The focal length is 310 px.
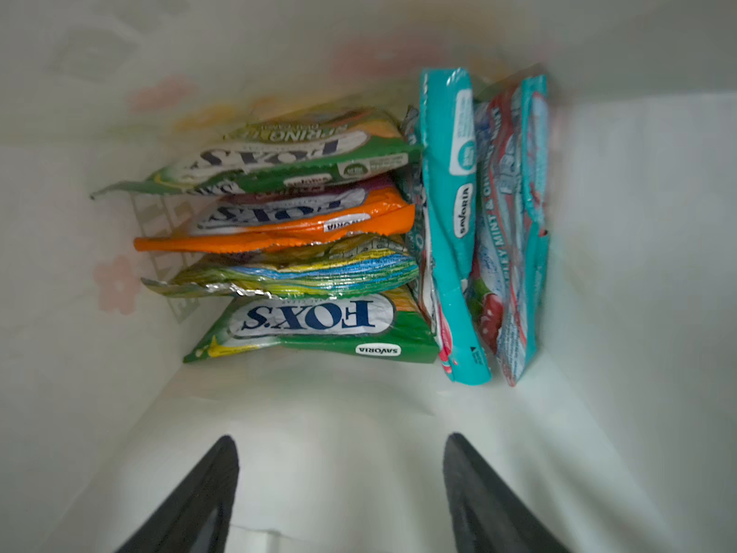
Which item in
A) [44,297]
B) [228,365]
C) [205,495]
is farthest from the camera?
[228,365]

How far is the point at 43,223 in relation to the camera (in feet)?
0.343

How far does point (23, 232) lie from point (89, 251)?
0.074 ft

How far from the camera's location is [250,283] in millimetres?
152

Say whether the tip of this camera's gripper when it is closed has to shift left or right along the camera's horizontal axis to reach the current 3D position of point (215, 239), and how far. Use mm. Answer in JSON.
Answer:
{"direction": "left", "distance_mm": 69}

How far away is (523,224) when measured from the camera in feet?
0.496

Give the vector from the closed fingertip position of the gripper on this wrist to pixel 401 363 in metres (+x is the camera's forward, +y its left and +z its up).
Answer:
(0.085, -0.028, 0.003)

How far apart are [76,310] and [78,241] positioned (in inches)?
1.05

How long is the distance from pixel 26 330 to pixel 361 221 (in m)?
0.136

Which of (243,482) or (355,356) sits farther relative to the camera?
(355,356)

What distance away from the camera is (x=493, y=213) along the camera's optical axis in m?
0.165

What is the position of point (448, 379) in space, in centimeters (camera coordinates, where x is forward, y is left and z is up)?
(17.0, -4.2, -5.1)

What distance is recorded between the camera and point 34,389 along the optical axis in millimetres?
105

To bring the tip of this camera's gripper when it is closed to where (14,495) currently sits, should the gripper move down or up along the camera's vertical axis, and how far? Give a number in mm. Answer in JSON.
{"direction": "down", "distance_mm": 24}

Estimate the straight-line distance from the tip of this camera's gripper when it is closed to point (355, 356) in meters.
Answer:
0.087

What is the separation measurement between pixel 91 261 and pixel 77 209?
21 millimetres

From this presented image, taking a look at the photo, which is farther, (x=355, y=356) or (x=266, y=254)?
(x=355, y=356)

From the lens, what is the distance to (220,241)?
0.151 metres

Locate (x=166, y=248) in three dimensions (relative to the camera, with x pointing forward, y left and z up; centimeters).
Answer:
(14.8, 10.3, 1.3)

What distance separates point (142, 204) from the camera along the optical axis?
14.3 centimetres

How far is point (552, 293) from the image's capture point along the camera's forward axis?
0.520 ft

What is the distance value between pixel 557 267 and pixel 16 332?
0.720 feet

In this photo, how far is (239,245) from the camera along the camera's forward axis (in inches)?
5.88

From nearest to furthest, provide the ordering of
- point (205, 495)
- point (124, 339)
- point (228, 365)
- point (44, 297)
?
point (205, 495)
point (44, 297)
point (124, 339)
point (228, 365)

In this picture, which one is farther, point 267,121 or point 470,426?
point 267,121

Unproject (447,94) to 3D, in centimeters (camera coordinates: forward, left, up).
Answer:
(12.5, -3.0, 6.7)

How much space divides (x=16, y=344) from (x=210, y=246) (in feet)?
0.253
